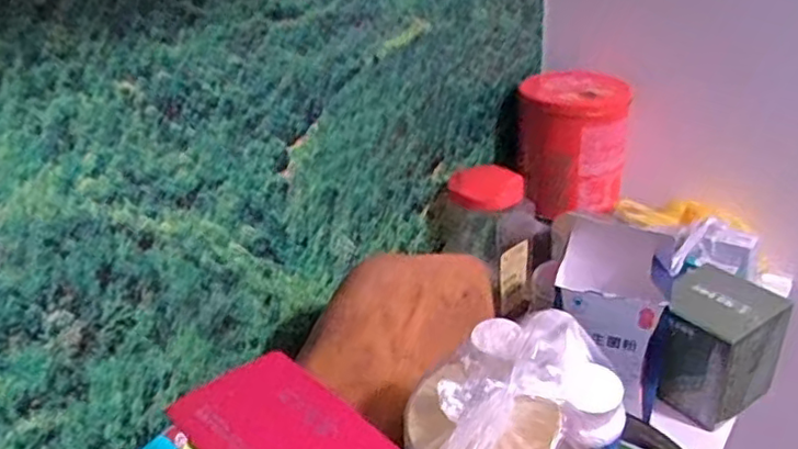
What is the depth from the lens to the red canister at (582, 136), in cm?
95.4
